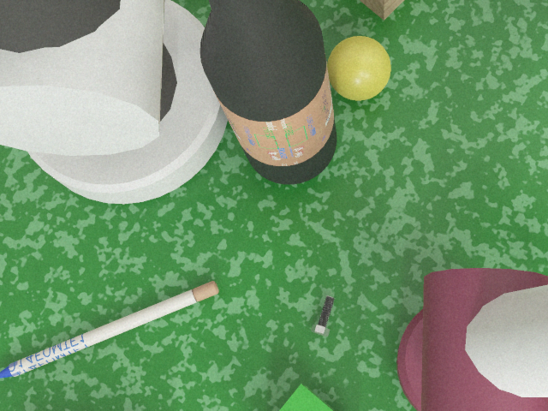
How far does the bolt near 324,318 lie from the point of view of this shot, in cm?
49.3 cm
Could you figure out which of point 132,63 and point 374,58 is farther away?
point 374,58
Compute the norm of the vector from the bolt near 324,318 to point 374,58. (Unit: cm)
15.9 cm
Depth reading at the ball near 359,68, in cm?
49.7 cm
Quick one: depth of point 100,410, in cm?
50.2 cm
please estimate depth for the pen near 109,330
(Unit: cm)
50.5 cm
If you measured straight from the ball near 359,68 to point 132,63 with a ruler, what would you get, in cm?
15.5 cm
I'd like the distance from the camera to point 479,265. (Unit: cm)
49.7 cm
